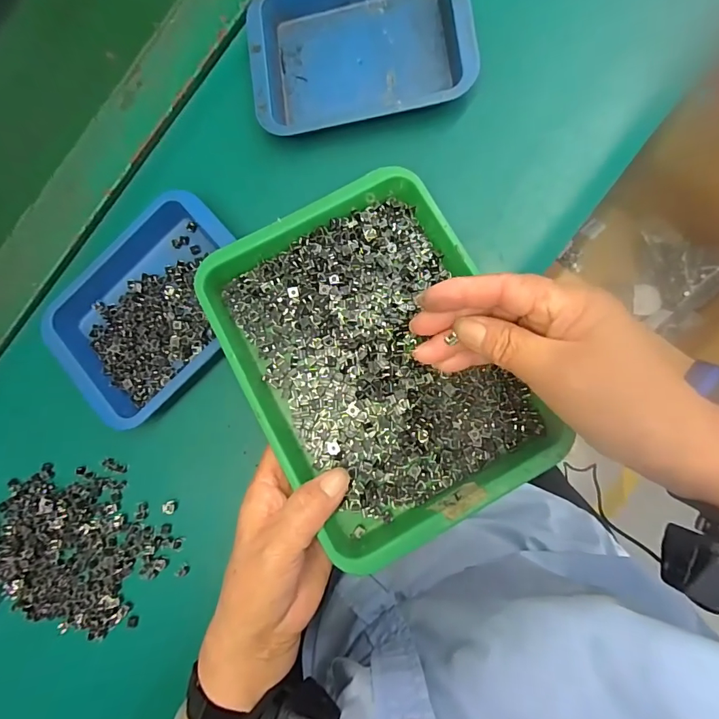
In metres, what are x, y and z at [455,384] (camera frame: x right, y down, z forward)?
(0.061, 0.015, 0.276)

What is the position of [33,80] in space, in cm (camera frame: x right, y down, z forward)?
(-28.4, -24.3, 36.5)

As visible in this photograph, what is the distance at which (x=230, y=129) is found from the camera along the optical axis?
338mm

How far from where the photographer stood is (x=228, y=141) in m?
0.34

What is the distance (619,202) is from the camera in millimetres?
986

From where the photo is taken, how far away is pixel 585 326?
0.636 ft

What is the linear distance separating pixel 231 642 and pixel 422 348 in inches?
7.82

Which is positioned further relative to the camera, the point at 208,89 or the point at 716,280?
the point at 716,280

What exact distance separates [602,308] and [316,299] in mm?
165

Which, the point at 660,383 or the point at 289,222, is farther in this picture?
the point at 289,222

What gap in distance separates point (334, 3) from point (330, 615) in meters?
0.52

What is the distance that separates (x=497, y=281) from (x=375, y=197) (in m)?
0.13

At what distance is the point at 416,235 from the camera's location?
29.6 centimetres

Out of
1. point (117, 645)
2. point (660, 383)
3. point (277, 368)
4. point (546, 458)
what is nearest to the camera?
point (660, 383)

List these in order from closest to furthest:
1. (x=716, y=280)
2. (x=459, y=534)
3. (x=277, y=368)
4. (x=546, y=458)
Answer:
(x=546, y=458) < (x=277, y=368) < (x=459, y=534) < (x=716, y=280)

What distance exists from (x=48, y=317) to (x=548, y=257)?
0.37m

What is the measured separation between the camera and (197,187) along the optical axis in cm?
34.2

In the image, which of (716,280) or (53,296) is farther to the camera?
(716,280)

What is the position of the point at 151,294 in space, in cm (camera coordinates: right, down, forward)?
(-15.9, -5.0, 32.7)

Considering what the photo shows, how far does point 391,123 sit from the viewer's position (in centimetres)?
32.5

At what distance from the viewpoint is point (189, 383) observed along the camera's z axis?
0.31 metres

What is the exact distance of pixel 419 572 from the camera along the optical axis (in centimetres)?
38.7

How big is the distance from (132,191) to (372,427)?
0.27 meters
